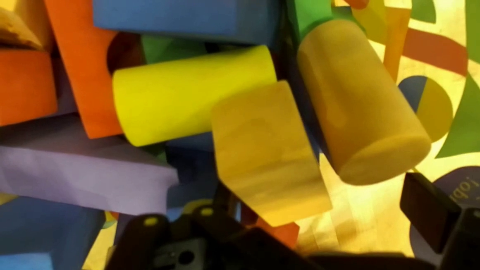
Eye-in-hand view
- Ignore everything else; how wide is the ochre block near [265, 140]? Roughly is fine.
- 38 millimeters.
- Compute the real length of the ochre block near [265, 140]. Roughly is fine.
- 70 millimeters.
- i need the depth for the orange-red block near [89, 82]
Roughly is fine.
- 156 millimeters.
